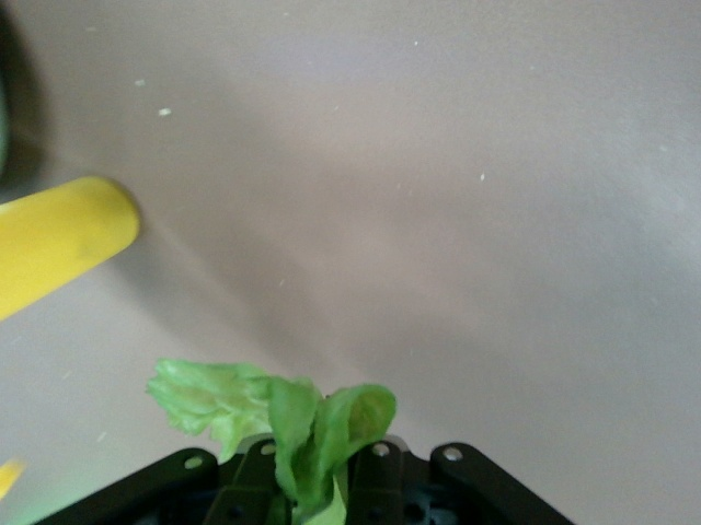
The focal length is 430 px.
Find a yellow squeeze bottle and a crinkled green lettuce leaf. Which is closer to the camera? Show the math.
Yellow squeeze bottle: at (59, 230), depth ≈ 20.1 cm
Crinkled green lettuce leaf: at (234, 399), depth ≈ 15.6 cm
Comparison: 15.6 < 20.1
Closer to the camera: crinkled green lettuce leaf
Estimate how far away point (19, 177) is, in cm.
25.9
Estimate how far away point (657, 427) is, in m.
0.25
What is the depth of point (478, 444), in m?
0.29
